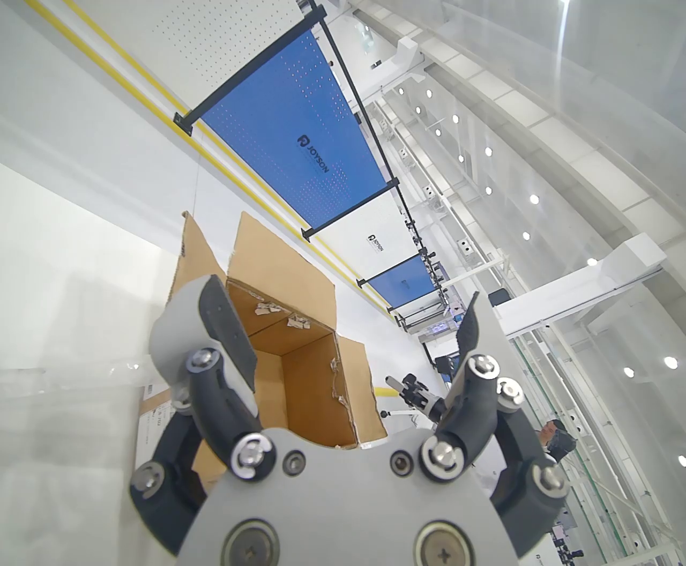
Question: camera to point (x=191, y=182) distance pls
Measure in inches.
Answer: 61.0 in

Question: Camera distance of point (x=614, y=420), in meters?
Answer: 6.262 m

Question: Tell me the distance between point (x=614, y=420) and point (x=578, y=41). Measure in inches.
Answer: 384.7 in

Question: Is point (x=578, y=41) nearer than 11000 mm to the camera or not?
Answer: yes

